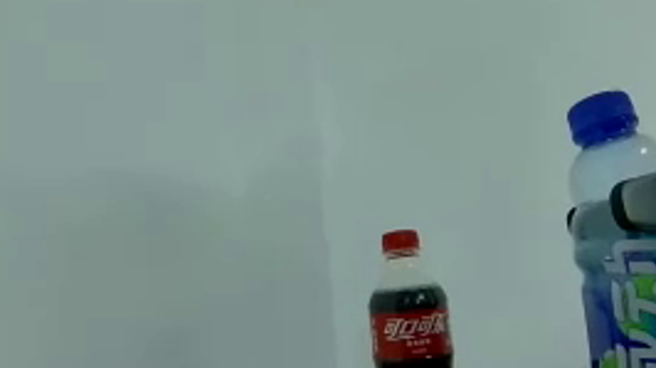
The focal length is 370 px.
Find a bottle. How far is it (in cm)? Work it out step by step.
Pixel: (413, 347)
Edges: (370, 325), (446, 317)
Size in the image = √((446 - 370)² + (325 - 317)²) = 76 px
Actual size ≈ 5.5 cm
Distance from the camera = focal length × actual size / size in the image = 370 × 5.5 / 76 = 26.8 cm
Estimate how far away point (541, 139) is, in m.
0.537
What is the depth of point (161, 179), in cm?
46.1
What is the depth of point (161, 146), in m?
0.467
